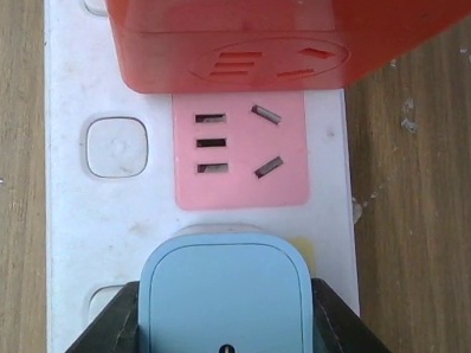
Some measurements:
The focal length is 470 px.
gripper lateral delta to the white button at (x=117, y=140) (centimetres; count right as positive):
-2.7
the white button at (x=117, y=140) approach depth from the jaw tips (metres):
0.033
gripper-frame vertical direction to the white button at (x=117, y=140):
up
